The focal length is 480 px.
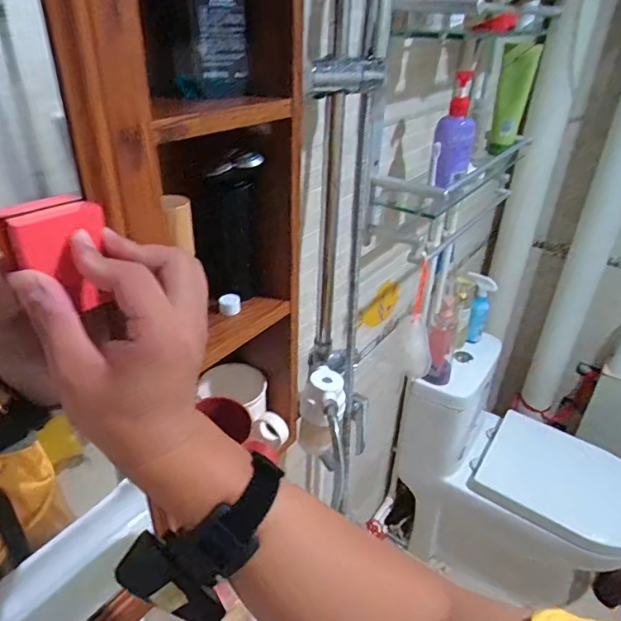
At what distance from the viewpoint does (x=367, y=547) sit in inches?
12.91

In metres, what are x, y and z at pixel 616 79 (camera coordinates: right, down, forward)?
(0.790, -0.596, 1.237)

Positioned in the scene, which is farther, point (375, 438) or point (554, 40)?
point (375, 438)

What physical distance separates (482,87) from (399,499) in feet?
4.132

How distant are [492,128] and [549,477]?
95.5 centimetres

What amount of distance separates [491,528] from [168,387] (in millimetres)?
1459

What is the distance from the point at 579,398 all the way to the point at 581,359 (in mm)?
212

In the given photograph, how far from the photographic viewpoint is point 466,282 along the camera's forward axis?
1380 mm

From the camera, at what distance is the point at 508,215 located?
1.515 metres

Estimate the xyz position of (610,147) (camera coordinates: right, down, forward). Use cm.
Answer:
(80.6, -43.8, 128.7)

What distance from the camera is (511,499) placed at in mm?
1343

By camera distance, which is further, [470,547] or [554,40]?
[470,547]

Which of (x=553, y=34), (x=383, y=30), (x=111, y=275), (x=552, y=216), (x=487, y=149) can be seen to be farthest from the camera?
(x=552, y=216)

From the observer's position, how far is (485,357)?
146.8 centimetres

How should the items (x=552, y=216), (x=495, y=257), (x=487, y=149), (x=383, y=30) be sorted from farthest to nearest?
1. (x=495, y=257)
2. (x=552, y=216)
3. (x=487, y=149)
4. (x=383, y=30)

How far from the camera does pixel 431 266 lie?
47.68 inches

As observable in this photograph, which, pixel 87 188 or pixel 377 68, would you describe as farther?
pixel 377 68

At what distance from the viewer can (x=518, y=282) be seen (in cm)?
162.8

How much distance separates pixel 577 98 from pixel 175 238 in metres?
1.282

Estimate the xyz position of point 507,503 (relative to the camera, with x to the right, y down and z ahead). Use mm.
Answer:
(554, 542, 1349)

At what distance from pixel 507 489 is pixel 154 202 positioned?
135.9 centimetres

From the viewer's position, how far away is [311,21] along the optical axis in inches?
22.28

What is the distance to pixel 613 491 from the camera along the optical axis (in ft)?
4.203
